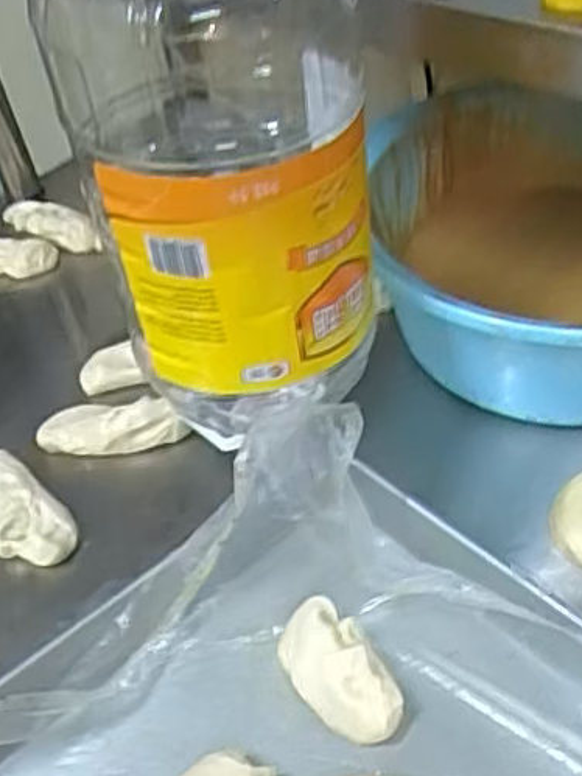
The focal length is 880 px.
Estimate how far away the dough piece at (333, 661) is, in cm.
51.6
